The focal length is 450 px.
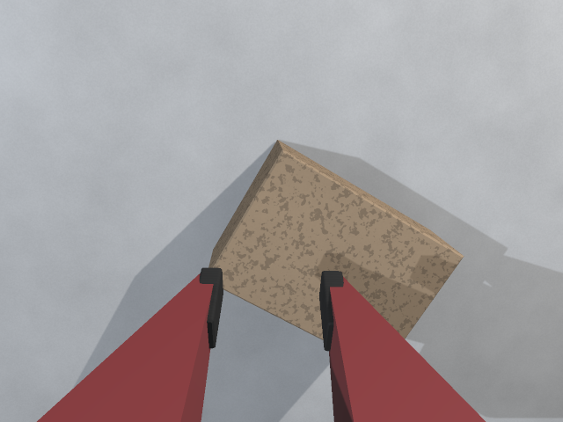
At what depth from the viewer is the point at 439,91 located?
0.217 m

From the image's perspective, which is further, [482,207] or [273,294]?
[482,207]

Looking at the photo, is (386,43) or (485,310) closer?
(386,43)

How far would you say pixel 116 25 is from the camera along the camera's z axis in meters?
0.201

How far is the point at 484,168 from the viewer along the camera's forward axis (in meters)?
0.227

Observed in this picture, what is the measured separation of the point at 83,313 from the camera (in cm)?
23.4

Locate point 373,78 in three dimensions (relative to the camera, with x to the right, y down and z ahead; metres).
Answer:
(0.043, -0.062, 0.213)

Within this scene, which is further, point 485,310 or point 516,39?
point 485,310

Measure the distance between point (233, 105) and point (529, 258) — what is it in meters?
0.174

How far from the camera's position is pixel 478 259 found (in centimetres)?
24.0

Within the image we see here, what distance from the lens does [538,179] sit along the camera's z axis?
0.757ft

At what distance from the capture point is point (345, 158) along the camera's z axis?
0.728 ft

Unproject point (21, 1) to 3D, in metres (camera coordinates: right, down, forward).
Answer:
(-0.112, -0.091, 0.196)

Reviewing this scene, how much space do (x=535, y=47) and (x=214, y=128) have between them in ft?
0.512

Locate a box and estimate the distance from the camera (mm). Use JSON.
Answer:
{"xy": [326, 235], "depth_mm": 189}

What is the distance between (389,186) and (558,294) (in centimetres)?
11.5

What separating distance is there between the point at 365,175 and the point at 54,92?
0.492 feet

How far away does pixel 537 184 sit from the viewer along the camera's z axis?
231mm
